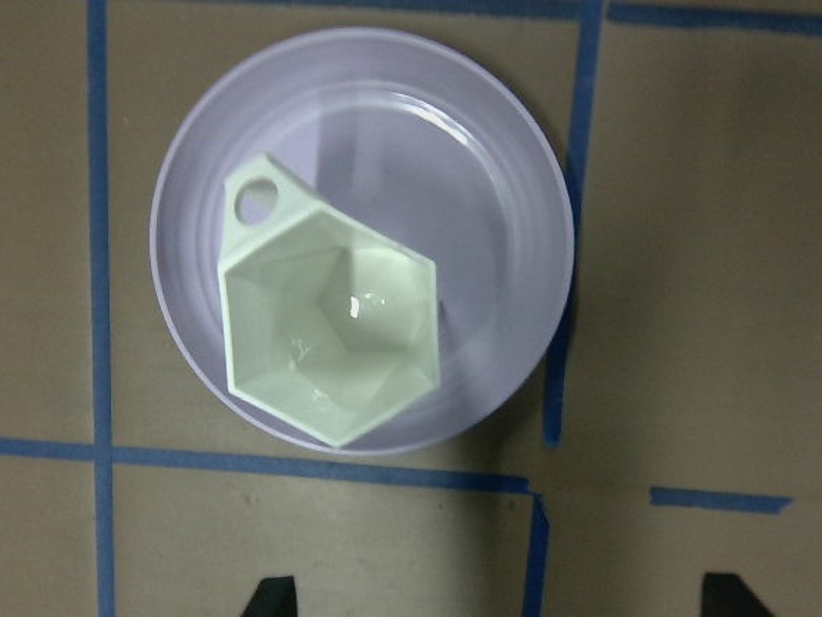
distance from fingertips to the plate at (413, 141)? 22.2 cm
